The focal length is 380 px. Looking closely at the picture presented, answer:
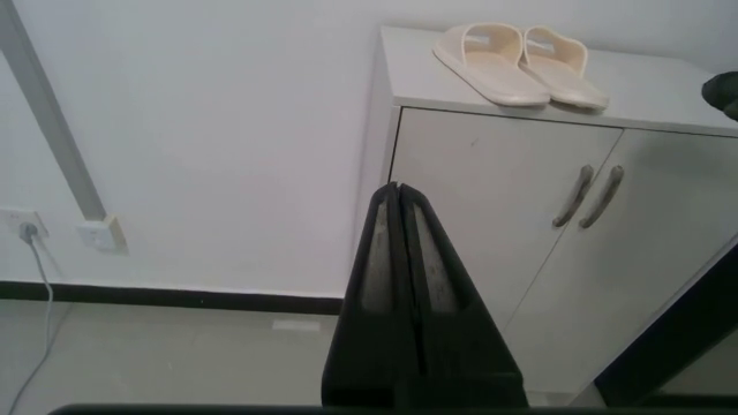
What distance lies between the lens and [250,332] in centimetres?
105.0

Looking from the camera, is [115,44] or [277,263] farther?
[277,263]

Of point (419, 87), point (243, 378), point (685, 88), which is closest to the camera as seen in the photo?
point (419, 87)

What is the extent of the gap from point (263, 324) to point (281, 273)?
0.576 ft

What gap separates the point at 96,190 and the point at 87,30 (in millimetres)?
351

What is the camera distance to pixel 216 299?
105.6 centimetres

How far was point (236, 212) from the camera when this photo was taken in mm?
879

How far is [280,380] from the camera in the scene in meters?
0.977

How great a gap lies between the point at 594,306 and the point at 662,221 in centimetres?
20.3

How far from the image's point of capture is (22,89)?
66.4 centimetres

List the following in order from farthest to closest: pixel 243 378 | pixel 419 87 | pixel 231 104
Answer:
pixel 243 378 > pixel 231 104 > pixel 419 87

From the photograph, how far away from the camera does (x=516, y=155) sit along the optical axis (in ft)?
1.493

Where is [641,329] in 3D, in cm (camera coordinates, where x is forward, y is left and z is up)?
(69.0, -52.9, -22.4)

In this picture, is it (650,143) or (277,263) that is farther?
(277,263)

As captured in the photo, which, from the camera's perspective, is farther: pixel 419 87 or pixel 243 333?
pixel 243 333

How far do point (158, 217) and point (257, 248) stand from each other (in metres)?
0.242

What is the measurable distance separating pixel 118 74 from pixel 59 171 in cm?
28.2

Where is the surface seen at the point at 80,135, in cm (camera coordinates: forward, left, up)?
(74.3, 57.3, 15.4)

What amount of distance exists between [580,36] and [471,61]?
36.5 centimetres

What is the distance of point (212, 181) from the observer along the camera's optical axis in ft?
2.695

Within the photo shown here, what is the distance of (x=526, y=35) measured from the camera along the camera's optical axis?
481 millimetres

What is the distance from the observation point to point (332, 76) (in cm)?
69.3

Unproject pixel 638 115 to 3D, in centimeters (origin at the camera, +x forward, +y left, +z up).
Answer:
(44.6, -33.7, 11.8)
